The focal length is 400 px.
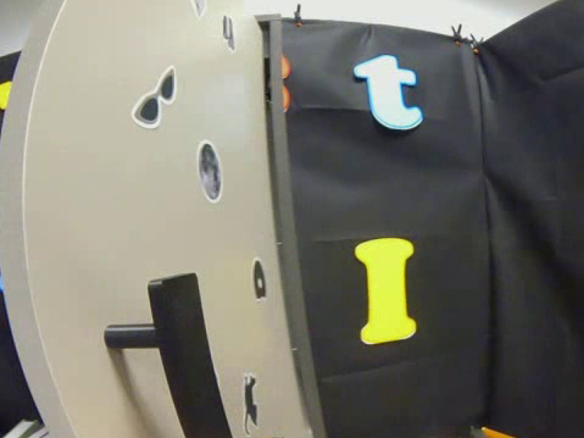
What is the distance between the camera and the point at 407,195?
1.032 meters

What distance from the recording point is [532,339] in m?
0.907

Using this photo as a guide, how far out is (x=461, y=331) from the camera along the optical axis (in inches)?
39.77

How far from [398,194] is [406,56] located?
0.498 metres

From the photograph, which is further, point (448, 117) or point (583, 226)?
point (448, 117)

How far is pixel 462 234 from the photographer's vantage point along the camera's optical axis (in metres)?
1.040

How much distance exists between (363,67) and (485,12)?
643 millimetres

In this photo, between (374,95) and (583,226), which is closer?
(583,226)

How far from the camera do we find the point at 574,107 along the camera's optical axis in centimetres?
74.1

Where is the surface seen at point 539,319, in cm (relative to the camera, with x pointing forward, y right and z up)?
(88.2, 65.2, -29.2)

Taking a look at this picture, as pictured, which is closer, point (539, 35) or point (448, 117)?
point (539, 35)

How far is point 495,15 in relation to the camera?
3.868 ft

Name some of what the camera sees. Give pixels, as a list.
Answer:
- pale cabinet door (118,222)

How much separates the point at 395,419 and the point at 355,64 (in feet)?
3.822

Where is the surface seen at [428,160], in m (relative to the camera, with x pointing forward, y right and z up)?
(1.050, 0.367, 0.194)

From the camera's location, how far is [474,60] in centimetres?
111.5

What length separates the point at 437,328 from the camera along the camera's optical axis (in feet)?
3.291

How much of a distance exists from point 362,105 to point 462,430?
1.151 metres
